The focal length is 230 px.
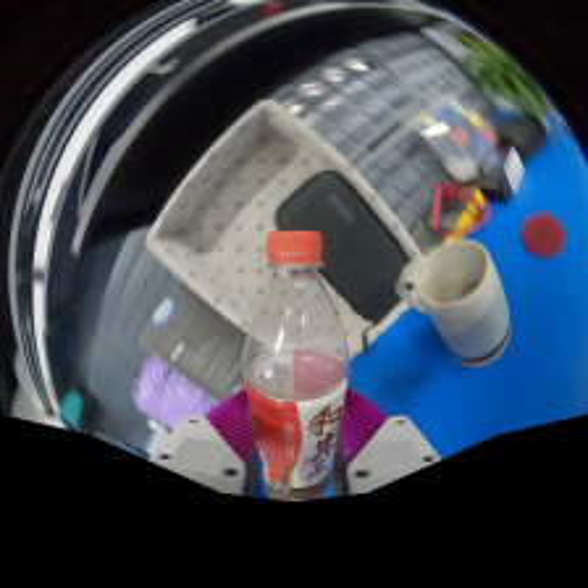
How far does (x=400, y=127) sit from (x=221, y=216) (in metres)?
0.348

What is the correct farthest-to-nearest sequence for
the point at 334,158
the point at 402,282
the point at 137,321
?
the point at 137,321, the point at 334,158, the point at 402,282

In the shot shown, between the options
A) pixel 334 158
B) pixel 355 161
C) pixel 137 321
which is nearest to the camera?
pixel 334 158

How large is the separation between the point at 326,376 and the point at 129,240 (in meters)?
0.633

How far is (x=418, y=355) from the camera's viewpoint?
9.65 inches

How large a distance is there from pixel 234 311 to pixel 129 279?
45.7cm

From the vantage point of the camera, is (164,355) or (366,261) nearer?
(366,261)

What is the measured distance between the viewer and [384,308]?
31.4 centimetres

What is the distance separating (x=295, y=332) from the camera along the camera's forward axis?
0.095 metres

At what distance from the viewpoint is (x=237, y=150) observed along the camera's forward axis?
25.8 centimetres

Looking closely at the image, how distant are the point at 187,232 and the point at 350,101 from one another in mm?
354

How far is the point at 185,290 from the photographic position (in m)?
0.339

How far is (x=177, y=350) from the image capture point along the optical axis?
33.8 cm

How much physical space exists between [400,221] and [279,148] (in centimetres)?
23.5

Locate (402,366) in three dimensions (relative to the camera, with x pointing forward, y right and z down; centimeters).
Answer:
(25.6, 13.5, 9.2)

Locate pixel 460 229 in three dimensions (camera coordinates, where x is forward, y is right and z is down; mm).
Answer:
(268, 248, -95)

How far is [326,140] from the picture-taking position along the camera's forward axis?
11.97 inches

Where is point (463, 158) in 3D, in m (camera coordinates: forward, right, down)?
(0.261, 0.295, -0.235)

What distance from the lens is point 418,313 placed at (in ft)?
0.955

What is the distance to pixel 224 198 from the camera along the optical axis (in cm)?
31.4

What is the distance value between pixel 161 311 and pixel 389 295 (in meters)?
0.353

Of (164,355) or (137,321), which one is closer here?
(164,355)
